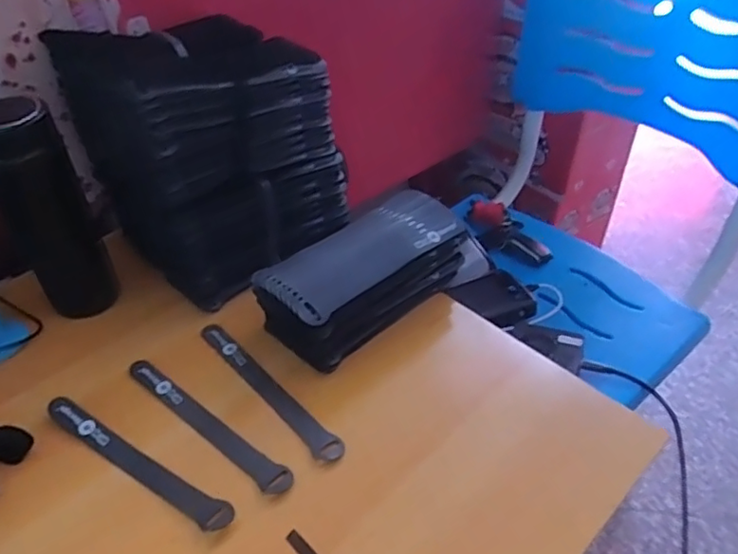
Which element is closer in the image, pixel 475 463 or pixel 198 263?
pixel 475 463

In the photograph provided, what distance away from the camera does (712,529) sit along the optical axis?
96.2 centimetres

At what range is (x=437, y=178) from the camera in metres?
1.340

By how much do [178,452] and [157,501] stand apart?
40mm

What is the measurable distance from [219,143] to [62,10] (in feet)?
0.795

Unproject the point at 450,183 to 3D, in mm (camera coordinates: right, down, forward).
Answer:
(182, -209, 1346)

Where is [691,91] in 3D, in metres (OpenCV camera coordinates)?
(0.431, -0.248, 0.805)

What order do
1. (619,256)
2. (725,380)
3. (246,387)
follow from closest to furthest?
1. (246,387)
2. (725,380)
3. (619,256)

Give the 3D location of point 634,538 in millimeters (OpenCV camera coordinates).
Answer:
(419, 413, 948)

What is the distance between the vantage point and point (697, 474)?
103.1cm

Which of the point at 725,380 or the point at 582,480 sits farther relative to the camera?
the point at 725,380

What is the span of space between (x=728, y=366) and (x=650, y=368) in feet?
2.297

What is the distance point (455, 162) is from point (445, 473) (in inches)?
36.23

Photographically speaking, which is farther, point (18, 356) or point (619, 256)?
point (619, 256)

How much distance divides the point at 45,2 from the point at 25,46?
0.049m

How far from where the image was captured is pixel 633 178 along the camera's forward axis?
6.856 feet

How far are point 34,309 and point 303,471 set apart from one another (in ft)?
1.158

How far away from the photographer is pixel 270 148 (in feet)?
2.010

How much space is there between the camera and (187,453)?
486mm

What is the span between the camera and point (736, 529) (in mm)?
967

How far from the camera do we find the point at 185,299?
0.643 metres

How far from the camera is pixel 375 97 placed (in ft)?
5.182

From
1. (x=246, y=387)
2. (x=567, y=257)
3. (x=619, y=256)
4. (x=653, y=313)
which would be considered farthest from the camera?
(x=619, y=256)
